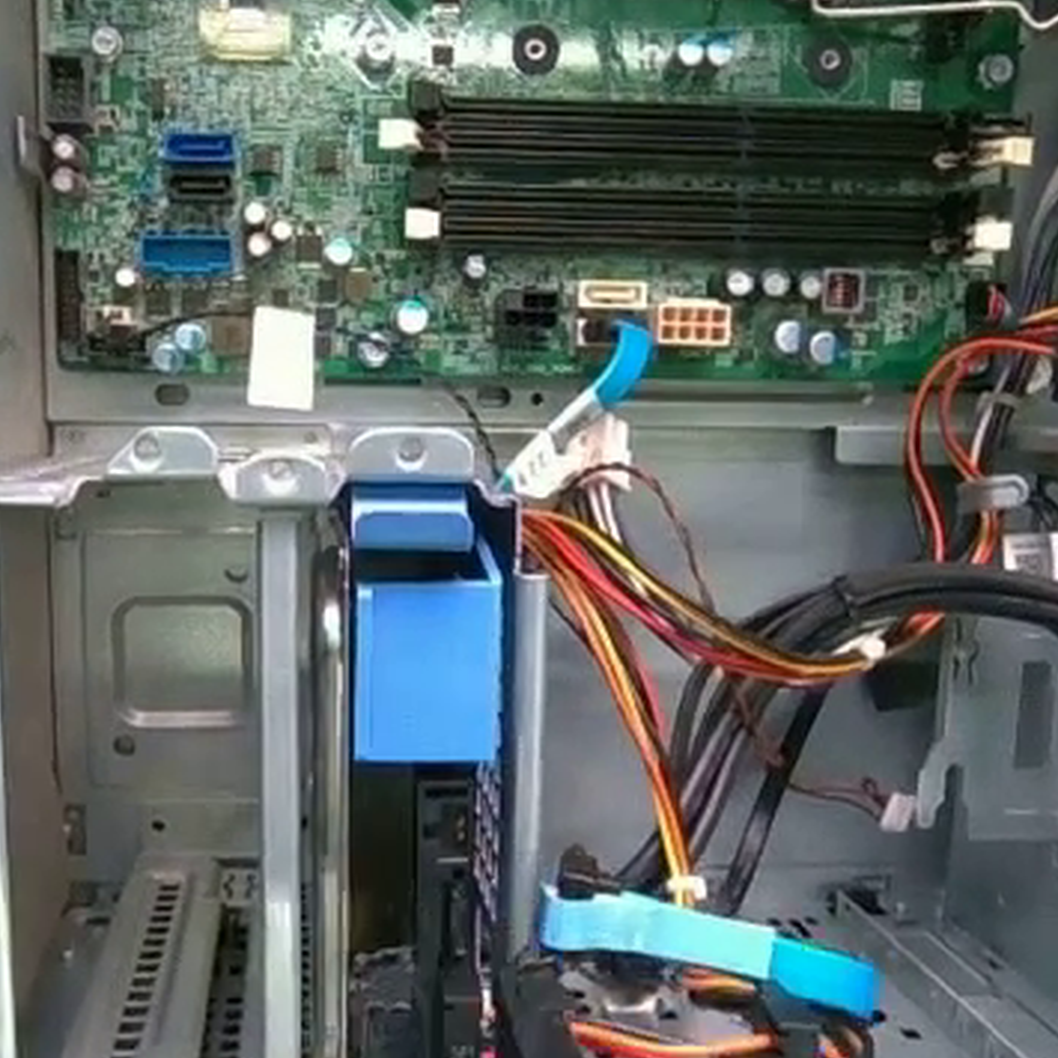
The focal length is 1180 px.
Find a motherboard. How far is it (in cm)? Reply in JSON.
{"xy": [463, 108], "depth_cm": 29.0}
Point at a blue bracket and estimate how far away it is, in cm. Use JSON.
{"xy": [853, 987], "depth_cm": 18.6}
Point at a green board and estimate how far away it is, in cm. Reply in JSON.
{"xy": [284, 78], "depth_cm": 29.2}
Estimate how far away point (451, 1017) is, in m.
0.170
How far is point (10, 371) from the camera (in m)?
0.269
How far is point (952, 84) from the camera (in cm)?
30.2
